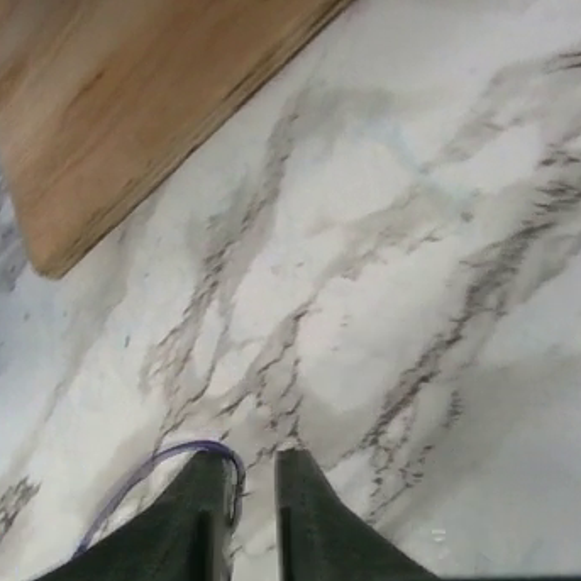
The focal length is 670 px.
Which way should the wrist camera pan, left or right, to push the wooden board @ [109, 70] out of the image soonest?
A: left B: right
B
The wooden board @ [109, 70] gets reached by a sideways scan starting at the image centre if the scan goes which way, right or left?
A: left B: right
A
